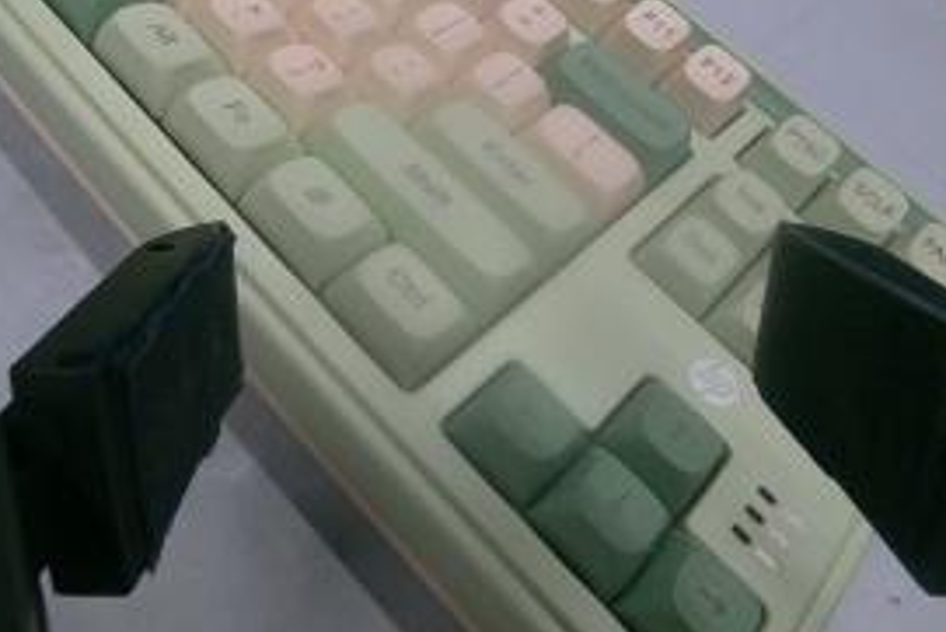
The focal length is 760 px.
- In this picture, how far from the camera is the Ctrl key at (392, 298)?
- 128mm.
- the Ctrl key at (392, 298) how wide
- 23mm.
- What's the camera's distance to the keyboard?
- 161mm.
